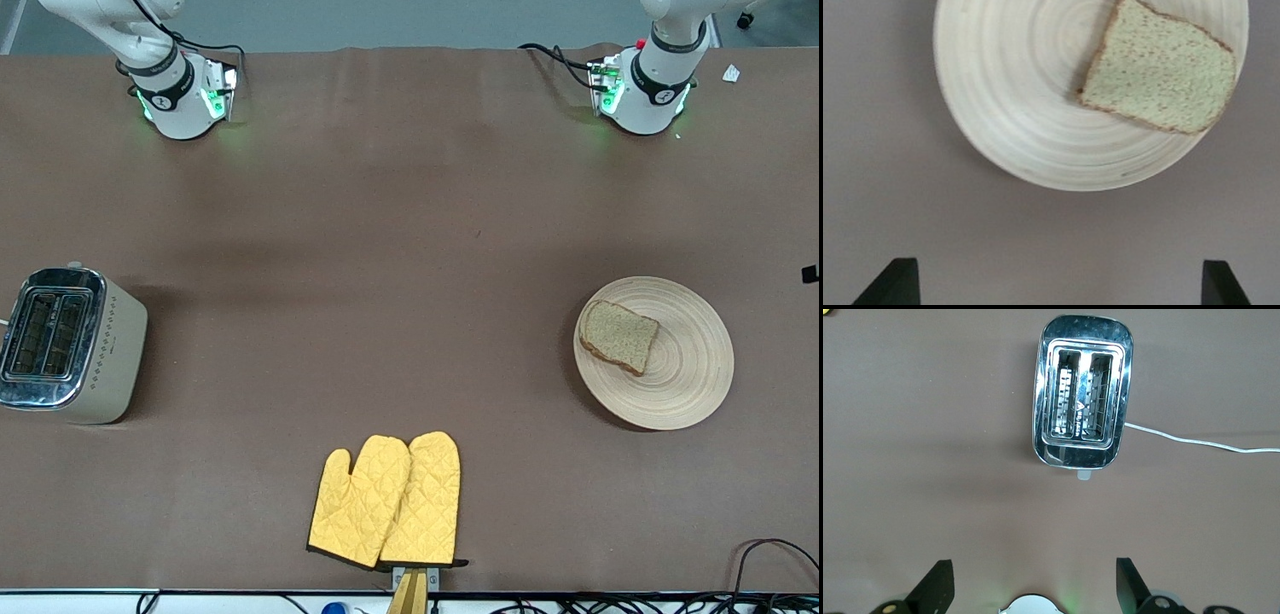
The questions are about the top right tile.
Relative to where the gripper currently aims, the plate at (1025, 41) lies two inches to the left and four inches up.
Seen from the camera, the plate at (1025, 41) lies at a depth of eighteen inches.
